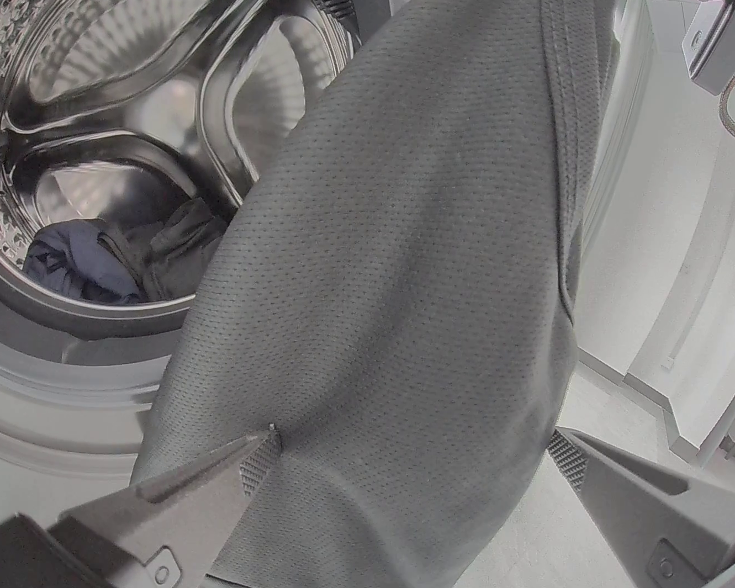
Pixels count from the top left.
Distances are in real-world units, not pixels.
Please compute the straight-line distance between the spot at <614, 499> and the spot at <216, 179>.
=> 0.446 meters
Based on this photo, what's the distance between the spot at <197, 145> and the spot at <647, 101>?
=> 2.502 meters
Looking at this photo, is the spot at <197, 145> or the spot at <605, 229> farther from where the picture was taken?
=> The spot at <605, 229>
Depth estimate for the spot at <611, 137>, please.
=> 1.166 meters
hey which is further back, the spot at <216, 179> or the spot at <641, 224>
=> The spot at <641, 224>
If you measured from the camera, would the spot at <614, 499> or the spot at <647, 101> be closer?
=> The spot at <614, 499>
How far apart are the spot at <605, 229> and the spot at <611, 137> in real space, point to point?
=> 0.604 meters
